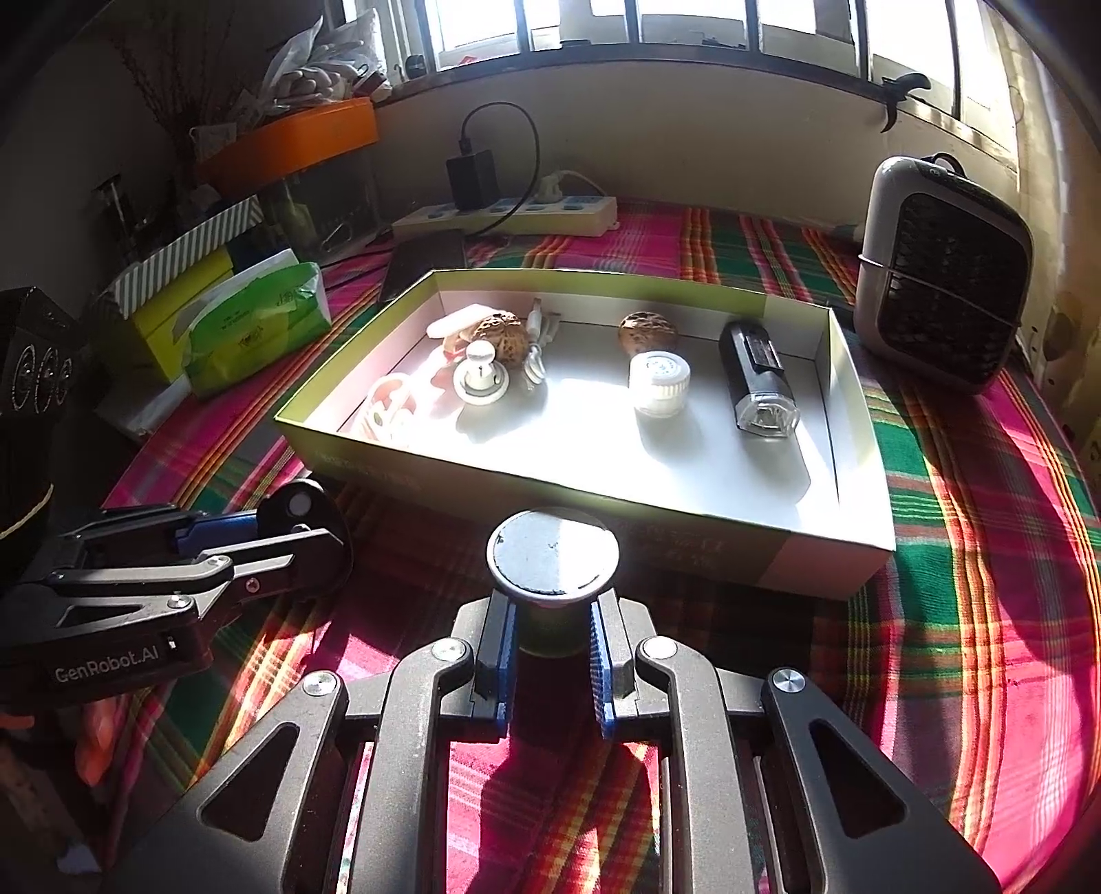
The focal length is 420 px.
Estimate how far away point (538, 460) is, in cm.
17.7
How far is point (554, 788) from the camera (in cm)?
9.5
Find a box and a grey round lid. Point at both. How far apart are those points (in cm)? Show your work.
Box: at (697, 494), depth ≈ 15.6 cm
Grey round lid: at (548, 557), depth ≈ 10.6 cm
Difference across the image ≈ 5.9 cm
Depth difference = 15.6 − 10.6 = 5.0 cm
Distance = √(difference across the image² + depth difference²) = √(5.9² + 5.0²) = 7.7 cm
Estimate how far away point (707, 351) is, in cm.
21.3
